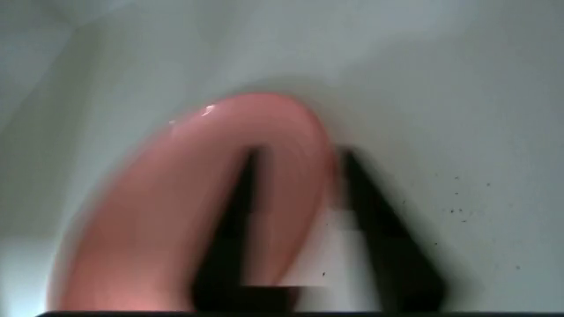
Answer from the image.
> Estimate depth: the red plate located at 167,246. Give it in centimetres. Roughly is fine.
approx. 17cm
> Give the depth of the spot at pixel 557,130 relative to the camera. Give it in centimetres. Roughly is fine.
approx. 11cm
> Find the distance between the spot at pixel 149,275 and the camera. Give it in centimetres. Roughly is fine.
approx. 17cm
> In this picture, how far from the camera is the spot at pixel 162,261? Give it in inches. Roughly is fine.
approx. 7in
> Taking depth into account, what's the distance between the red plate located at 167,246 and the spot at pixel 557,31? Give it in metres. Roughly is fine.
approx. 0.22m
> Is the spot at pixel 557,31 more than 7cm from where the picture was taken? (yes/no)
yes
